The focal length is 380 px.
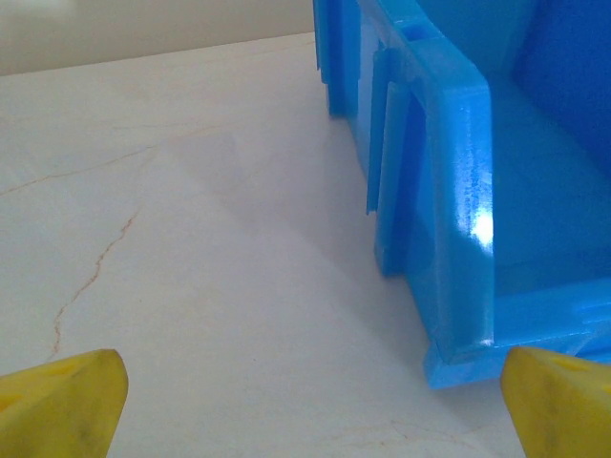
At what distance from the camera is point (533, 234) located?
18.6cm

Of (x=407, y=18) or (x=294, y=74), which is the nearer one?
(x=407, y=18)

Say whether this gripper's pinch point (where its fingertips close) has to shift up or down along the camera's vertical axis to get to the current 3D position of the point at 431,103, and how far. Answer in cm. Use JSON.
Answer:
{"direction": "up", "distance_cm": 6.4}

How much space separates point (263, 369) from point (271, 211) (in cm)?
9.1

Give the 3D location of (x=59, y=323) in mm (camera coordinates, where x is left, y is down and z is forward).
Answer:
(119, 46, 179)

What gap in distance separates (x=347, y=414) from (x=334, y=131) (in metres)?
0.183

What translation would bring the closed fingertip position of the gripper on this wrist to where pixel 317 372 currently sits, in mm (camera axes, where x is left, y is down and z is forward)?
(-3, 25, 61)

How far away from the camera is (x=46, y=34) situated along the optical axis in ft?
1.230

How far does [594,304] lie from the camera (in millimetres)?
105

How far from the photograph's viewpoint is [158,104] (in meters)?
0.305

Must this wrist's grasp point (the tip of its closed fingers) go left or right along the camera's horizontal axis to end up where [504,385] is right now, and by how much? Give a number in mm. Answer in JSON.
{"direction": "right", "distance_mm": 49}

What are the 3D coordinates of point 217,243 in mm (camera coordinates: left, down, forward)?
(48, 8, 204)

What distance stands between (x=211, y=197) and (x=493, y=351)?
174 mm

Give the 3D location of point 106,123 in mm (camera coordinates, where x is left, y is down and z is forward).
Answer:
(157, -82, 292)

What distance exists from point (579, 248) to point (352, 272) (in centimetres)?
10.9

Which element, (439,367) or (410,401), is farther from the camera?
(410,401)

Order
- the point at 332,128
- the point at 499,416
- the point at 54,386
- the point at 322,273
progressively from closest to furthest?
the point at 54,386
the point at 499,416
the point at 322,273
the point at 332,128

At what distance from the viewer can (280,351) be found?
0.532ft

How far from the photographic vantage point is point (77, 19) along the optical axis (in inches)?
14.54

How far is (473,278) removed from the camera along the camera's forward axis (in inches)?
3.75

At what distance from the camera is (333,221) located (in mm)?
207

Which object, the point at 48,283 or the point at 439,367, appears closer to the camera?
the point at 439,367

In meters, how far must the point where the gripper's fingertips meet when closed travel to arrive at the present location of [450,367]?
0.049

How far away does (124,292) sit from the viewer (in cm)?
18.8

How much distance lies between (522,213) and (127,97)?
30.9cm

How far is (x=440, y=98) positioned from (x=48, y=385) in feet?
0.331

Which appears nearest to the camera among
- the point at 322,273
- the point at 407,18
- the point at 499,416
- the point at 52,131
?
the point at 407,18
